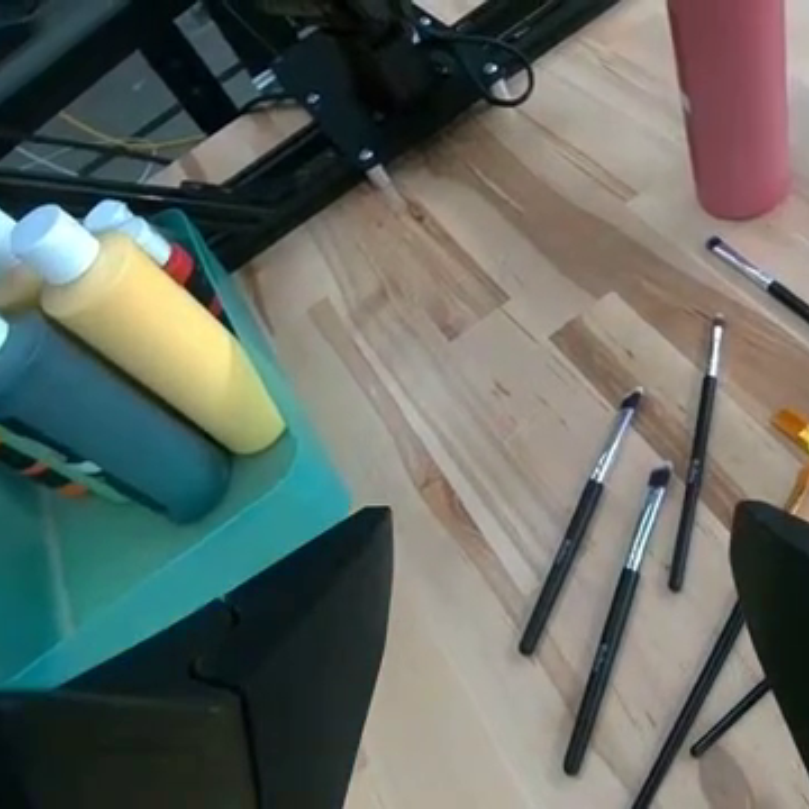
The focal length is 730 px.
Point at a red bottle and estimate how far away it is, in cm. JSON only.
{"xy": [729, 32], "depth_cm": 30.6}
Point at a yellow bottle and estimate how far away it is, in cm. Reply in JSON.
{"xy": [115, 300], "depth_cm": 32.0}
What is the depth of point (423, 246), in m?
0.471
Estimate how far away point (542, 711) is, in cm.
29.7
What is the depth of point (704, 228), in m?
0.402
